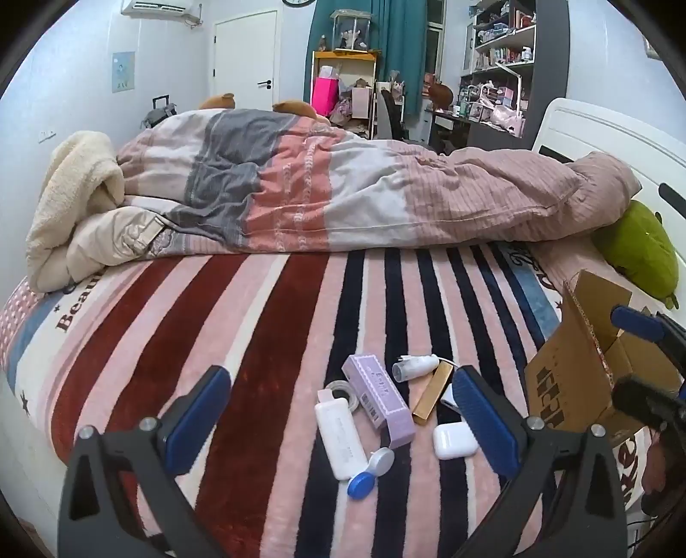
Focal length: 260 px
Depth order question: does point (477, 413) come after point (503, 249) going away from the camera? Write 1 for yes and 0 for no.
0

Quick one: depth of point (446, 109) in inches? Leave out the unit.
67.0

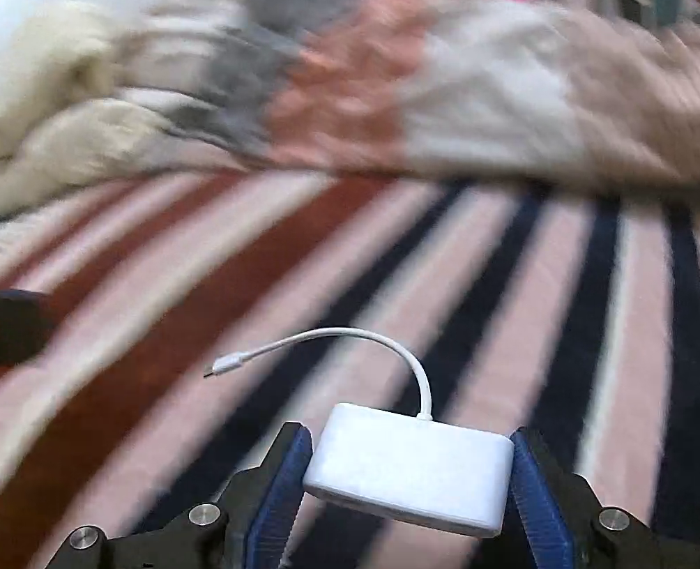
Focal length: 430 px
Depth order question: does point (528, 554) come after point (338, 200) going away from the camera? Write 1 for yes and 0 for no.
0

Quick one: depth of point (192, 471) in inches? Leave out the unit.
7.2

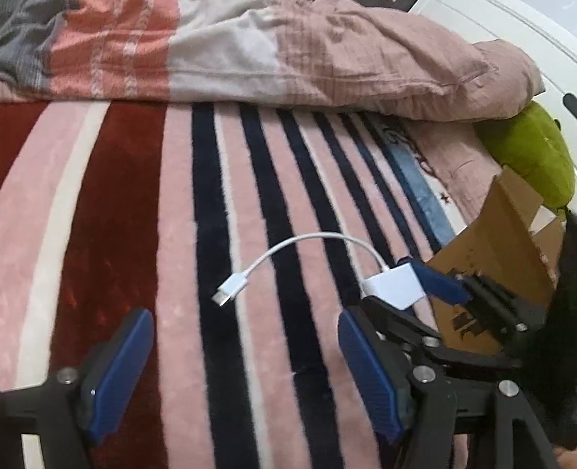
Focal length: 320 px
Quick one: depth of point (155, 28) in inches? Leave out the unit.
12.2

